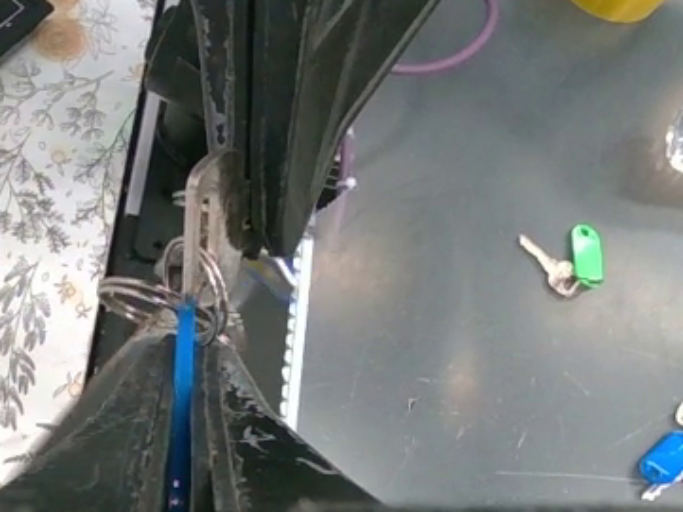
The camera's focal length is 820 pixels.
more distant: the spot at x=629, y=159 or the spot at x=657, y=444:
the spot at x=629, y=159
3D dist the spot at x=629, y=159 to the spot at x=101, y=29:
419 millimetres
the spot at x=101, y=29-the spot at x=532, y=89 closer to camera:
the spot at x=101, y=29
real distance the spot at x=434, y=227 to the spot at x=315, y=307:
112 millimetres
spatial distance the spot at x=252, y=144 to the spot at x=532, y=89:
574 millimetres
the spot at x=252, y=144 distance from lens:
137 millimetres
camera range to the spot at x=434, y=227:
598 millimetres
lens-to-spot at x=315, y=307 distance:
545 millimetres
